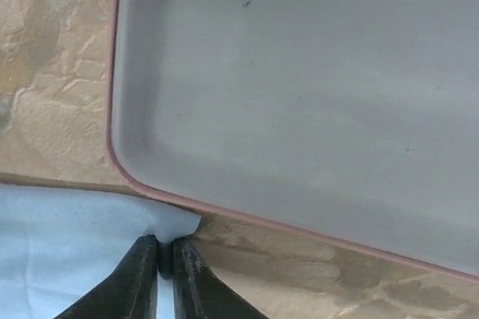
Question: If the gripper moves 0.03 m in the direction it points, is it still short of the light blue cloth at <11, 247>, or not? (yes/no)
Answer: no

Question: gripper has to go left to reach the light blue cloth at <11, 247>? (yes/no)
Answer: yes

